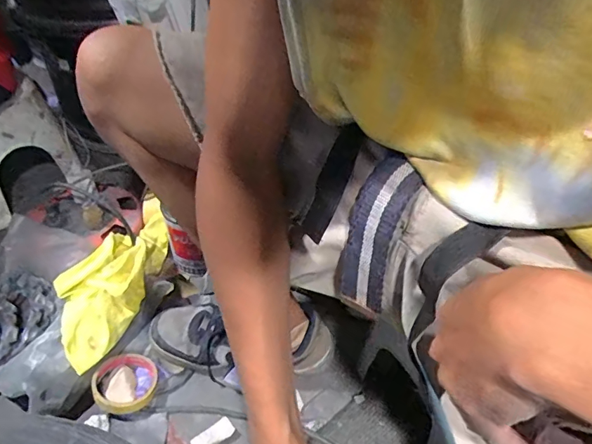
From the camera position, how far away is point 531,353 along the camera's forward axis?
0.640ft

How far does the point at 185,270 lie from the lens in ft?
2.576

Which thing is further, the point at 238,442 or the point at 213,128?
the point at 238,442

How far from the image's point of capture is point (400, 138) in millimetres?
328

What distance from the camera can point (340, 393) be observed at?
65.0cm

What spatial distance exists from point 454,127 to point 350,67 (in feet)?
0.258

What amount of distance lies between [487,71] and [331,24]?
9.2 centimetres

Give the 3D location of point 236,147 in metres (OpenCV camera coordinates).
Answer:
(-0.046, -0.057, 0.350)

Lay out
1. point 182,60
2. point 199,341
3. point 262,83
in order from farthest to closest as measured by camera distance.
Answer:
1. point 199,341
2. point 182,60
3. point 262,83

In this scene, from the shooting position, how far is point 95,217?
2.451ft

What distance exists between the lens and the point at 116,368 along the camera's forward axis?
652 mm

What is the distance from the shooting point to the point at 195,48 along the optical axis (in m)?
0.442

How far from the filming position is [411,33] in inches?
10.39

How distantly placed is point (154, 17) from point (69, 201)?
1.140 feet

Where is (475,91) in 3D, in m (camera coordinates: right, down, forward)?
(0.105, -0.077, 0.274)

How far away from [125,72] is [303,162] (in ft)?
0.611

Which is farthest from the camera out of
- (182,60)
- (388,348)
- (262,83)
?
(388,348)

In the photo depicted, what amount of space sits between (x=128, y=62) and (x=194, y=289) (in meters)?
0.434

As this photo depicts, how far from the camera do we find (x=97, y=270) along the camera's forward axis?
25.97 inches

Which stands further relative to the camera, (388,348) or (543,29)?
(388,348)

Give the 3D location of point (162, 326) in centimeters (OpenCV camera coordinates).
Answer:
(-19.5, 15.2, 66.3)

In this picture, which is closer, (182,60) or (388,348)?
(182,60)

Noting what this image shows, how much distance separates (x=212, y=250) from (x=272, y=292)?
61mm
